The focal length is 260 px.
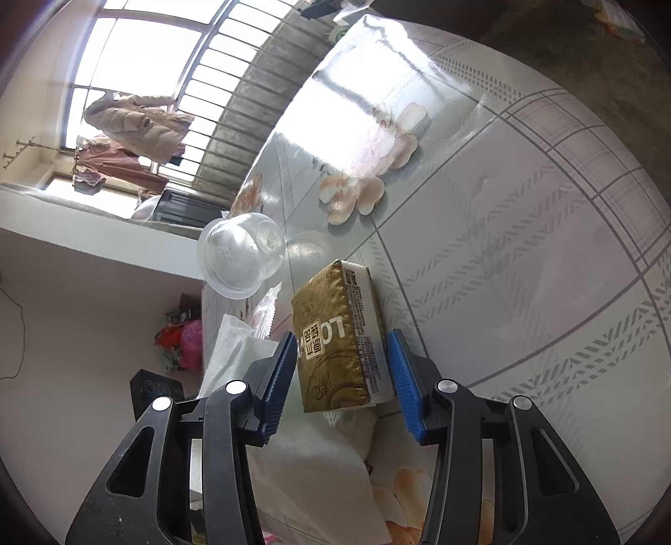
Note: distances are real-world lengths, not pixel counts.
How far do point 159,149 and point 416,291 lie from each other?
6.342ft

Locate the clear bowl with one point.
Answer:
(241,260)

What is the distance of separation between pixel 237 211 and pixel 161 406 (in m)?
0.508

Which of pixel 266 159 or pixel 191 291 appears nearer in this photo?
pixel 266 159

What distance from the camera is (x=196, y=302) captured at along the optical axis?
1307 mm

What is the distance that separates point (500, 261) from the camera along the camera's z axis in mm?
104

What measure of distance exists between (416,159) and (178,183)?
2.663 metres

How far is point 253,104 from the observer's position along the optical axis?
174.3cm

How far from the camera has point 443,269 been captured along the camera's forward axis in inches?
5.08

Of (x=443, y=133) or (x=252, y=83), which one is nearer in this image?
(x=443, y=133)

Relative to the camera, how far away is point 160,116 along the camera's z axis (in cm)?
123.1

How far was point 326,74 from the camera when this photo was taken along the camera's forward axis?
0.986 ft

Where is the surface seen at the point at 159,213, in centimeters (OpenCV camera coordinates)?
(-123.7, -41.9, 138.0)

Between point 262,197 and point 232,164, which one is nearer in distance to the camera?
point 262,197

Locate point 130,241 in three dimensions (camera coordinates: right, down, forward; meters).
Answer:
(-1.140, -0.182, 1.020)

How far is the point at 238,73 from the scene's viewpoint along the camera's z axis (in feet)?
4.833

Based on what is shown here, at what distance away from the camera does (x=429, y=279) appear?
135mm

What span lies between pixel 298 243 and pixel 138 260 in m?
1.248
